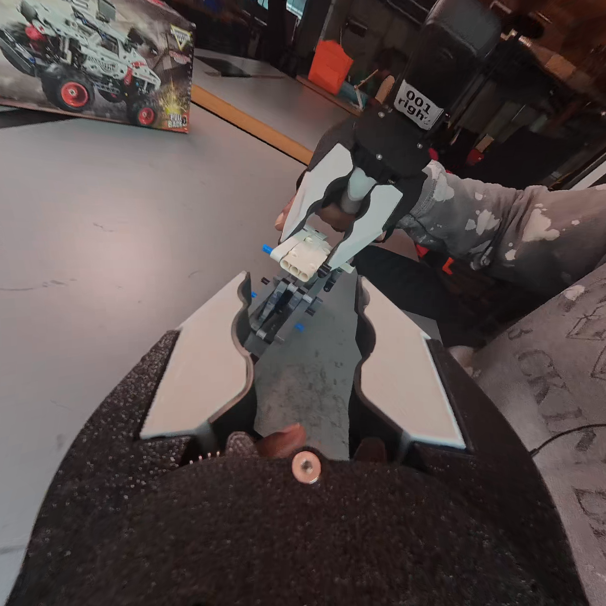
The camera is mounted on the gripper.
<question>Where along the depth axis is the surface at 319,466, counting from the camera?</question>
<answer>52 mm</answer>
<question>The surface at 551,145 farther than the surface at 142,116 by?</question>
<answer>476 mm</answer>
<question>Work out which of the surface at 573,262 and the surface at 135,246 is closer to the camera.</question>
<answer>The surface at 135,246</answer>
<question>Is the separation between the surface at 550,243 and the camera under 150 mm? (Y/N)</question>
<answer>N</answer>
